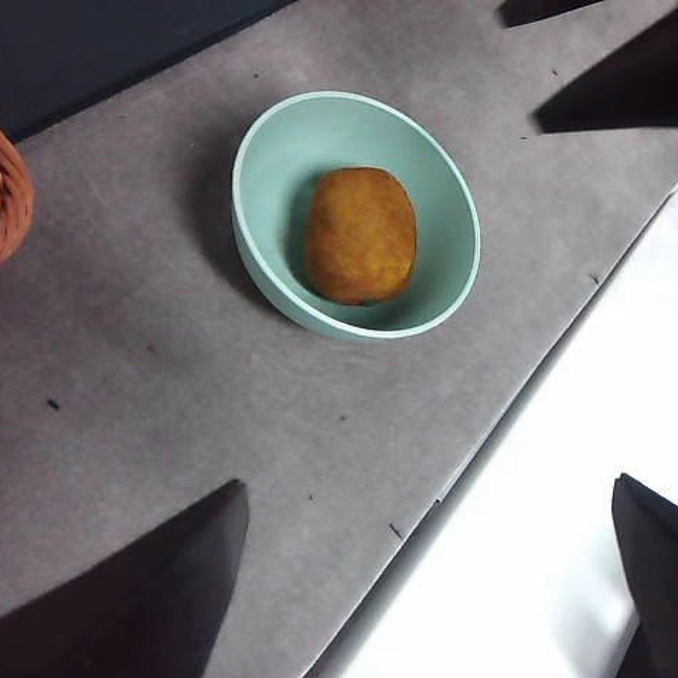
Prompt: In the end effector frame, what up/down move lines me up with the mint-green bowl at pixel [316, 133]?
A: up by 5.5 centimetres
B: down by 5.5 centimetres
Response: A

Prompt: gripper cam: up or down to line up with the basket at pixel [2, 191]?
A: up
B: down
Response: A

Prompt: Is the mint-green bowl at pixel [316, 133] on the left or right of the gripper as seen in the photo?
A: left
B: right
Response: A

Prompt: In which direction and by how much should the end effector translate sideways to align with the basket at pixel [2, 191]?
A: left by 14.3 centimetres
B: right by 14.3 centimetres
Response: A

Prompt: What's the z-distance of the mint-green bowl at pixel [316, 133] from the camera?
A: 32.1 centimetres
B: 45.6 centimetres
Response: A

